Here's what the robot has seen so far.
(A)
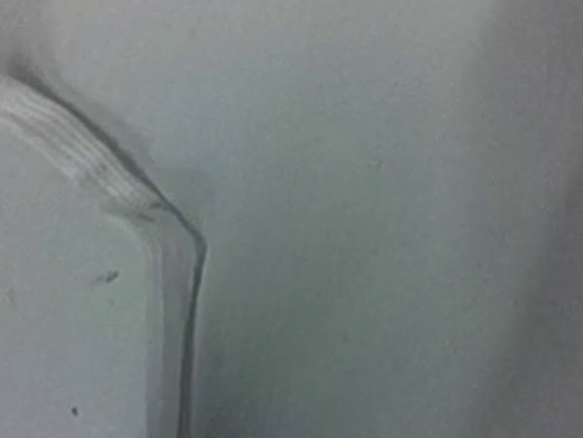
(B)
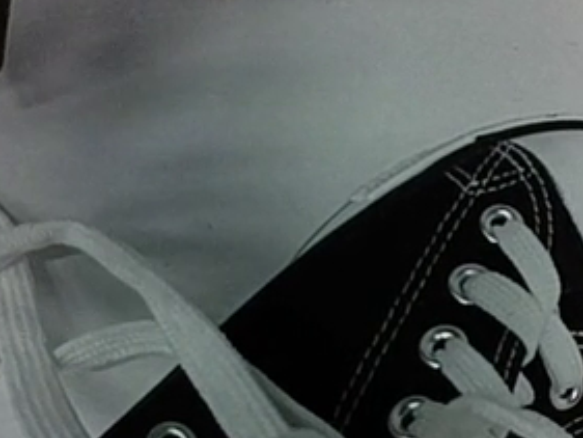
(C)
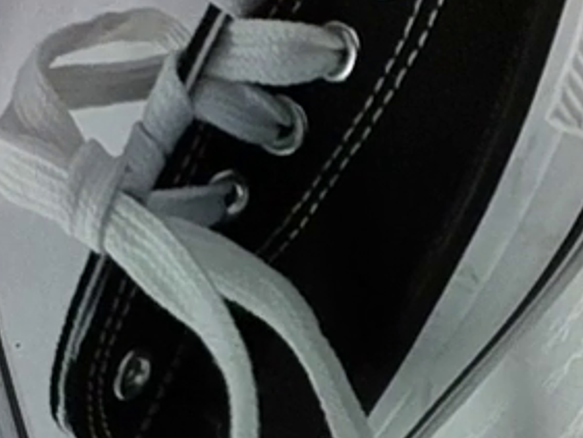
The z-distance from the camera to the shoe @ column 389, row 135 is 10.0 cm.
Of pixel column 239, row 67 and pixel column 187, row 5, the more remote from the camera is pixel column 187, row 5.
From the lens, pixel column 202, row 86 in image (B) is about 17.9 cm away.
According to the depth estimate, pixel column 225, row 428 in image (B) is 10.7 cm from the camera.
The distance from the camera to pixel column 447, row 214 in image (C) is 9.4 cm.
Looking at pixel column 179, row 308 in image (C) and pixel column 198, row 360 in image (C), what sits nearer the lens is pixel column 179, row 308 in image (C).
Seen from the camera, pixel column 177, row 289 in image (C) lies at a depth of 9.3 cm.
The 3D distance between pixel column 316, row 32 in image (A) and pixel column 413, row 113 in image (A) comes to 2.4 cm.
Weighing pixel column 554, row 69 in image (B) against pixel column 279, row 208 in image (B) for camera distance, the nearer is pixel column 279, row 208 in image (B).
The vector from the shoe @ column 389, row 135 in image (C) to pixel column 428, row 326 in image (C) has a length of 2.8 cm.
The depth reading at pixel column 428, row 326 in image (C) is 9.9 cm.
